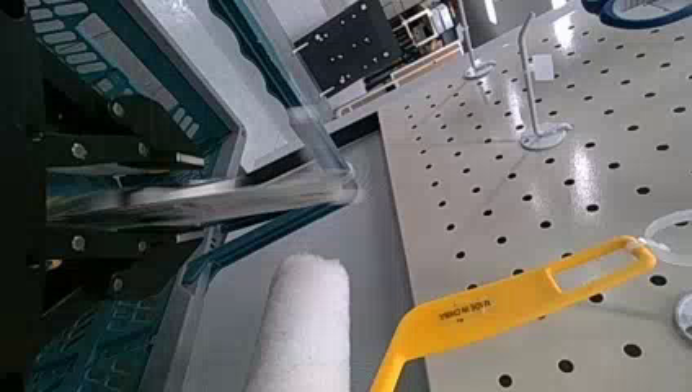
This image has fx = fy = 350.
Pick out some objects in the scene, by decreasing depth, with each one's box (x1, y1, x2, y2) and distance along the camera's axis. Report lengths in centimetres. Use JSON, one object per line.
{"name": "white metal hook", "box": [459, 0, 496, 80], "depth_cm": 43.0}
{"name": "white metal hook", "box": [517, 13, 573, 150], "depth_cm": 28.8}
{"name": "teal plastic crate", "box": [26, 0, 338, 392], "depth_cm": 21.4}
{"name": "white towel roll", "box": [245, 255, 351, 392], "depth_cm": 14.2}
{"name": "yellow plastic handle", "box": [370, 237, 656, 392], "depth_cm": 13.7}

